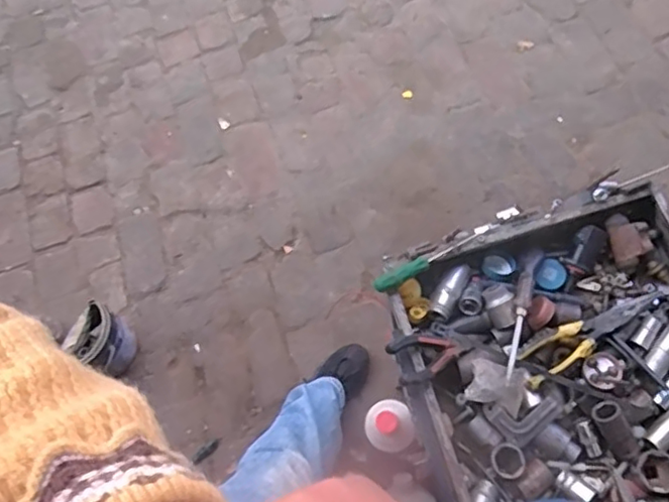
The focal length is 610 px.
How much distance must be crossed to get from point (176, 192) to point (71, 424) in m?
1.425

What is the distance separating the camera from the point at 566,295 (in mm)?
740

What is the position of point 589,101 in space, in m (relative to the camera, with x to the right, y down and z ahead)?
(0.676, -0.397, 1.606)

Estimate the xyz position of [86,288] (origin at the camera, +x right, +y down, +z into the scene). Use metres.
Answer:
(-0.620, 0.094, 1.517)

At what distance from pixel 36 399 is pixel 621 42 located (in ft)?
5.857

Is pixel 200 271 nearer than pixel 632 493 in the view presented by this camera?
No

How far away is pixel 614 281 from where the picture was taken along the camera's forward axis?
2.441 feet

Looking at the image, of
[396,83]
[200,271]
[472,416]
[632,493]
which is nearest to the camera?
[632,493]

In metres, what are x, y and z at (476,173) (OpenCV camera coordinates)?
(0.370, -0.201, 1.578)

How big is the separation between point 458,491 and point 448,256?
26.1cm

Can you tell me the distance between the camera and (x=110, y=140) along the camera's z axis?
1.682m

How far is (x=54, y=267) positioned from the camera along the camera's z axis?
5.109ft

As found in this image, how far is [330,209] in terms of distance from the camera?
1.574 metres

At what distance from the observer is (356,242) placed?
5.040 feet

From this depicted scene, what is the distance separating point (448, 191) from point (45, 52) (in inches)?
49.24

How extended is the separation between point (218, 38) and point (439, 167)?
0.793 m

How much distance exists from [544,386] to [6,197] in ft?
4.834

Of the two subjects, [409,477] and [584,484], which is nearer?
[584,484]

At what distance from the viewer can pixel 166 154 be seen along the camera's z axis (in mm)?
1652

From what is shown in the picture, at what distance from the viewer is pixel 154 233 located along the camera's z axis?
158.5 cm

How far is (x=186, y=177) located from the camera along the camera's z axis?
1613 millimetres

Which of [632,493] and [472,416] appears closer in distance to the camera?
[632,493]

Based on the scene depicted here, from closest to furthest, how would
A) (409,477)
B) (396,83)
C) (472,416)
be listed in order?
1. (472,416)
2. (409,477)
3. (396,83)
